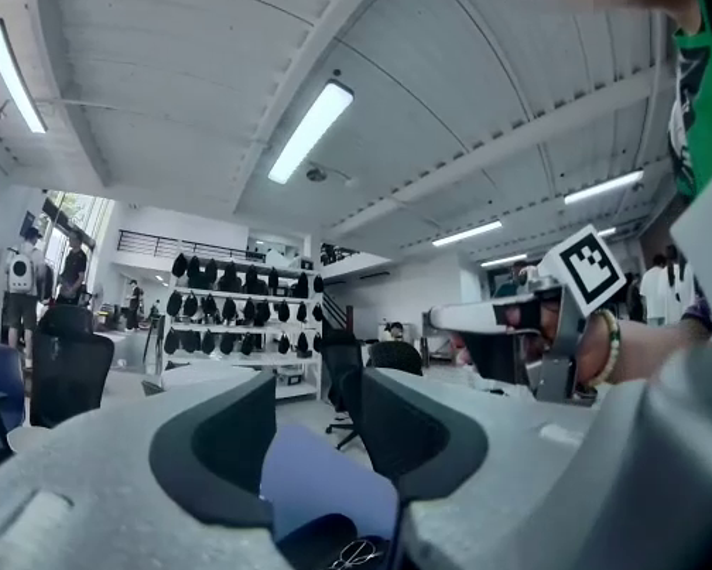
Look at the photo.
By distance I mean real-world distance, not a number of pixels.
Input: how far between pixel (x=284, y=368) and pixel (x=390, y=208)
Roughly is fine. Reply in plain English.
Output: They're about 2.9 m apart.
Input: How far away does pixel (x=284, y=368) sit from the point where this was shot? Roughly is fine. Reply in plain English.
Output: 3.1 m, roughly.
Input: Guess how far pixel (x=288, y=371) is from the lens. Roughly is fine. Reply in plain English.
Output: Its depth is about 3.0 m.
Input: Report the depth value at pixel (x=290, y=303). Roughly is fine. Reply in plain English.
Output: Estimated at 2.8 m.
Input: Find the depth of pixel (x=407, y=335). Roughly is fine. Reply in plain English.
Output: Maybe 6.0 m.
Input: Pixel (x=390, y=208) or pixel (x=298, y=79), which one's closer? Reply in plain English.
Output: Pixel (x=298, y=79), it seems.
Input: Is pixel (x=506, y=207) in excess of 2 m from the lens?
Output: yes
